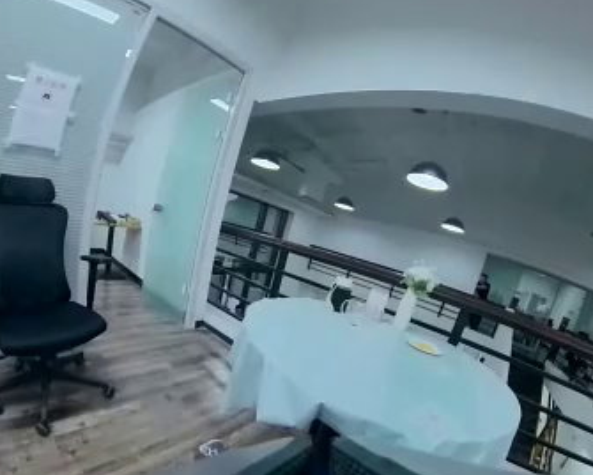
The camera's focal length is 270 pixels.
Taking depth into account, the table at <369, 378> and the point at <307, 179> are 5.55 m apart.
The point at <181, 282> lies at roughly 2.41 m from the camera.
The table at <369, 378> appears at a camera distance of 0.56 m.
